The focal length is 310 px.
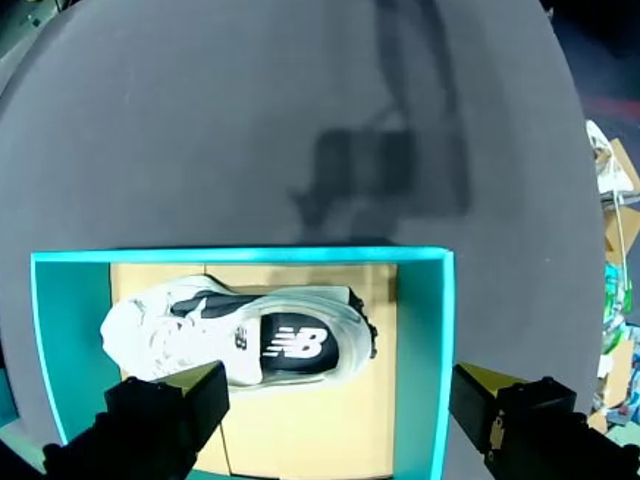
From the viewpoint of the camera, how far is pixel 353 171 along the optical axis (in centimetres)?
34.1

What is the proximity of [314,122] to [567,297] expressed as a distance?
407 mm

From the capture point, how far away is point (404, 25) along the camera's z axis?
1.163ft

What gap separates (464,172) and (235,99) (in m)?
0.29

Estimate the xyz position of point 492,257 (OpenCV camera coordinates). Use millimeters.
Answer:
(205, 19, 330)

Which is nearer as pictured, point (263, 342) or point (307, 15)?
point (263, 342)

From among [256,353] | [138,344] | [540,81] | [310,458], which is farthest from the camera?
[540,81]

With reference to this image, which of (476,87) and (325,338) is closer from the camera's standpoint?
(325,338)

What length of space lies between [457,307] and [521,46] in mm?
431

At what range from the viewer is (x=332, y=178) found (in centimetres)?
34.1

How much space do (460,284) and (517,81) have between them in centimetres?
31.6

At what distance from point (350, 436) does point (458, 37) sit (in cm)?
56.0

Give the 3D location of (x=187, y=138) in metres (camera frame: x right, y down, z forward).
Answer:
(-0.167, -0.126, 0.349)

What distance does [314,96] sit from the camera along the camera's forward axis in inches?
13.72

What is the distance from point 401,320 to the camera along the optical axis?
1.019 feet

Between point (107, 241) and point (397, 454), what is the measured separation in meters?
0.45

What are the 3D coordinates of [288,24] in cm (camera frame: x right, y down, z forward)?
(-5.3, -30.2, 35.8)

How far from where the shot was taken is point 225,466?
312 millimetres

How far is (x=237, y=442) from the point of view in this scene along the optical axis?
0.32 m

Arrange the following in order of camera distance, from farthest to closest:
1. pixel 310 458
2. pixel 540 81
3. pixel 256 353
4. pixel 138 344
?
pixel 540 81 > pixel 310 458 > pixel 138 344 > pixel 256 353

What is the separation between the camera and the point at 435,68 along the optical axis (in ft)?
1.14

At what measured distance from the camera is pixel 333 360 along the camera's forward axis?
0.884 ft

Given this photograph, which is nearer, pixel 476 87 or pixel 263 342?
pixel 263 342
